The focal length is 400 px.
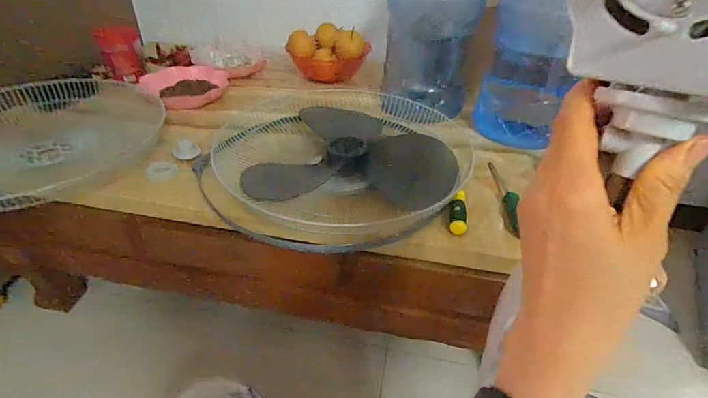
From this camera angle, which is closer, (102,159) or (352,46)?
(102,159)

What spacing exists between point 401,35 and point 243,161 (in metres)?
0.441

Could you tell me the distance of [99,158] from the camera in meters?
0.879

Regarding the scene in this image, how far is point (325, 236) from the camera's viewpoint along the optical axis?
65.0 cm

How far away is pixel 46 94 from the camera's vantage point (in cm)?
103.4

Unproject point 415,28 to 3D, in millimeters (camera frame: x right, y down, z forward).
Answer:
(130, -365, 876)

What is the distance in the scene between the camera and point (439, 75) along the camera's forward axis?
911 mm

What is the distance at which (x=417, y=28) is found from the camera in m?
0.874

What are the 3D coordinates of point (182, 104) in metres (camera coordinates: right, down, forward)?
(-0.405, -0.222, 0.945)

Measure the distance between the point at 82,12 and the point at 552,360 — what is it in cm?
149.3

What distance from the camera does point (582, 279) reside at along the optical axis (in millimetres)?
189

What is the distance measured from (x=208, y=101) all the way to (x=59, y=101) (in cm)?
41.4

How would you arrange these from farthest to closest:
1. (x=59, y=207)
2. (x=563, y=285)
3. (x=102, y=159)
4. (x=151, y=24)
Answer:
(x=151, y=24), (x=102, y=159), (x=59, y=207), (x=563, y=285)

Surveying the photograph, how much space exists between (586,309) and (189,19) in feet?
4.942

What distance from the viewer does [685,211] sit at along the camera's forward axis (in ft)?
3.635

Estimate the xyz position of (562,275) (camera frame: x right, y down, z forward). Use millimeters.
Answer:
(101, 37, 194)

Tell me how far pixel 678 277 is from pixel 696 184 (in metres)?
0.254

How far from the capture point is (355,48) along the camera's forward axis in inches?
41.34

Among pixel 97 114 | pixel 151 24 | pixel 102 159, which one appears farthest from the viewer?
pixel 151 24

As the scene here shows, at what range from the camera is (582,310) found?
7.37 inches

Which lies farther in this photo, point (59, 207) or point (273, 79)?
point (273, 79)

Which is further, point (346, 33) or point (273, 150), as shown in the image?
point (346, 33)

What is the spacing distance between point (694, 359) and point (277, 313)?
109.3cm
